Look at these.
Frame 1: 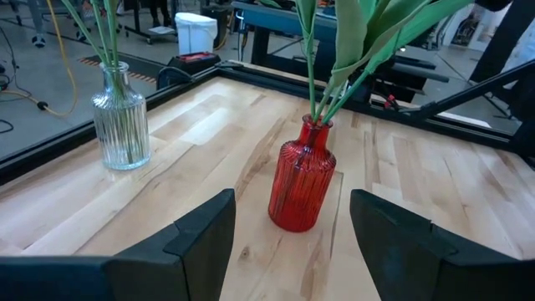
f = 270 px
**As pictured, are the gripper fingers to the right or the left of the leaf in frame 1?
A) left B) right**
A

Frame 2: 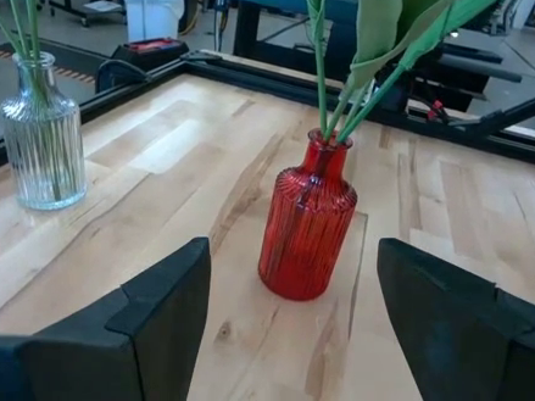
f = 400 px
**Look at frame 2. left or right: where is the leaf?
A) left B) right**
B

